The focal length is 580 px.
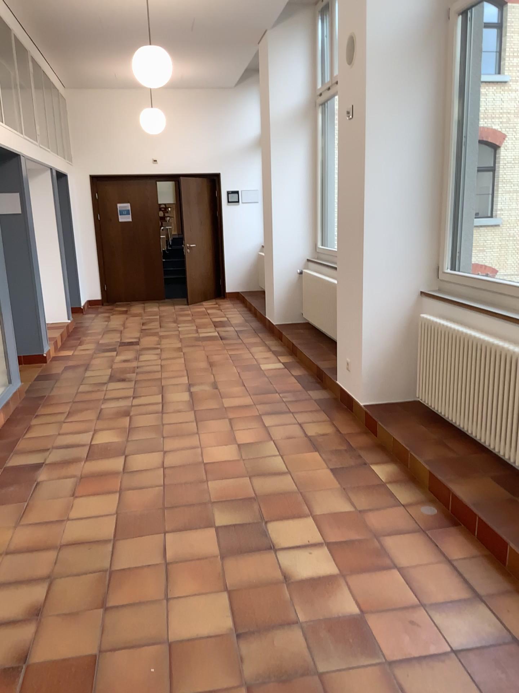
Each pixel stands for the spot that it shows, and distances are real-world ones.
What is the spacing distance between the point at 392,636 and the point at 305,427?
2141 mm

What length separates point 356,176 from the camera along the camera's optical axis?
4035mm

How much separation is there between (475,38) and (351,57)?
0.81m

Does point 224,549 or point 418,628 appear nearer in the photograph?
point 418,628

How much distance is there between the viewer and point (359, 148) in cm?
396

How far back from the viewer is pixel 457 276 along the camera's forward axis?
13.3ft

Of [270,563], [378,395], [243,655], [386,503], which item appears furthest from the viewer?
[378,395]

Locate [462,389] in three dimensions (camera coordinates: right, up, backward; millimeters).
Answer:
(1234, -308, -3479)

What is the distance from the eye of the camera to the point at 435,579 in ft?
8.06

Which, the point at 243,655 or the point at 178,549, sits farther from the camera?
the point at 178,549

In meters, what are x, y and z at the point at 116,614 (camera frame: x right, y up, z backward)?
(-0.56, -1.09, -2.28)

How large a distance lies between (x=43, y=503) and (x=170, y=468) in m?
0.76

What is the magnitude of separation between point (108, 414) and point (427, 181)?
2.97m

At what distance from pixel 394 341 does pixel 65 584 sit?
8.84 ft

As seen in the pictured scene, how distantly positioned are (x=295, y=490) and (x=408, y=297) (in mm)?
1688

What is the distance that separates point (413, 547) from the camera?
106 inches

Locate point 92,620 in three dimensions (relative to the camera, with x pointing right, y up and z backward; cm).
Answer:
(-65, -110, -226)

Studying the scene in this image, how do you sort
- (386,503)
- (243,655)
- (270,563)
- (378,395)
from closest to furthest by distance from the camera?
(243,655) → (270,563) → (386,503) → (378,395)

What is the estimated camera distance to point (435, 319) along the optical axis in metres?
3.73

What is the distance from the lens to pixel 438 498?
3051mm

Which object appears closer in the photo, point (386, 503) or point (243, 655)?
point (243, 655)

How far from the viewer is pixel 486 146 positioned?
13.0ft

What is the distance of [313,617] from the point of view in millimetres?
2238
